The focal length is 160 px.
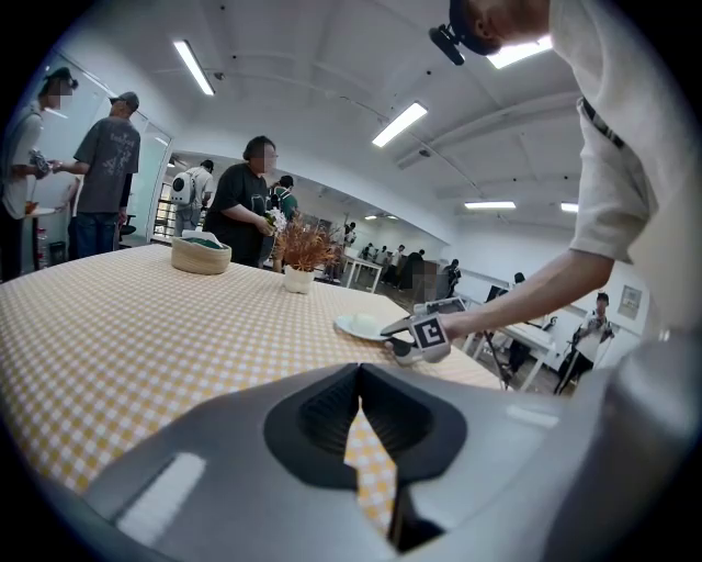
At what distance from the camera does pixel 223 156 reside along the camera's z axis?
7.270ft

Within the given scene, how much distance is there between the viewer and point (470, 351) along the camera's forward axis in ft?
7.18

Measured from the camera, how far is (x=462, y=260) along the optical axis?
14.246 feet

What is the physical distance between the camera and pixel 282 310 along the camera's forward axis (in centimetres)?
39.2

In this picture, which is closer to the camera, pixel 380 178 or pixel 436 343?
pixel 436 343

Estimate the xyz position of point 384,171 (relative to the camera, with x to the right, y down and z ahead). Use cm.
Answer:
(70.3, -254.8, 340.0)

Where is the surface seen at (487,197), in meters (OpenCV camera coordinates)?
(3.238, -2.046, 3.107)

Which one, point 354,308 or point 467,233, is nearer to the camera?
point 354,308

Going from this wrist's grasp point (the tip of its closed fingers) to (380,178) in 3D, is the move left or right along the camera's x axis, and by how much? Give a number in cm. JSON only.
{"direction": "right", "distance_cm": 58.6}

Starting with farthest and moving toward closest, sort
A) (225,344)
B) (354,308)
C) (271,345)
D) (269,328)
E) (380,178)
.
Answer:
(380,178)
(354,308)
(269,328)
(271,345)
(225,344)

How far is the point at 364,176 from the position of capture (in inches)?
129.58

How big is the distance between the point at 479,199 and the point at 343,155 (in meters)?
3.43

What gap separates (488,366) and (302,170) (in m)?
4.66

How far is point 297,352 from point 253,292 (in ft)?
0.88

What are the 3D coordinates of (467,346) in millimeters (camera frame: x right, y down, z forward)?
(1235, 711, 1521)

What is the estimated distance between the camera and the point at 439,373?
1.019ft

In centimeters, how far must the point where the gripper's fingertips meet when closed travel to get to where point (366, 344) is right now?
27.0

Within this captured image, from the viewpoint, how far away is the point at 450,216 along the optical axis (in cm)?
437.0

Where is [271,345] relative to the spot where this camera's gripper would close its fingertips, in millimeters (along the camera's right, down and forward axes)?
(-149, 57, 145)

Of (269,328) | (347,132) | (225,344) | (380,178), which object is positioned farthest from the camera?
(380,178)

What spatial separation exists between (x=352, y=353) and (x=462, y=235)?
18.037 ft

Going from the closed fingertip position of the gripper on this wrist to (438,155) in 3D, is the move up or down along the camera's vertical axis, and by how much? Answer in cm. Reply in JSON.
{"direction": "up", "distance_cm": 212.8}

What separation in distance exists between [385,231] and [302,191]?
3.23 metres

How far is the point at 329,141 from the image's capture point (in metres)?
2.80

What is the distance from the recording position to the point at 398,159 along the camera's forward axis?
325.6 centimetres

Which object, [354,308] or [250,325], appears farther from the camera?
[354,308]

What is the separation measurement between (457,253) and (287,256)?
5.28 meters
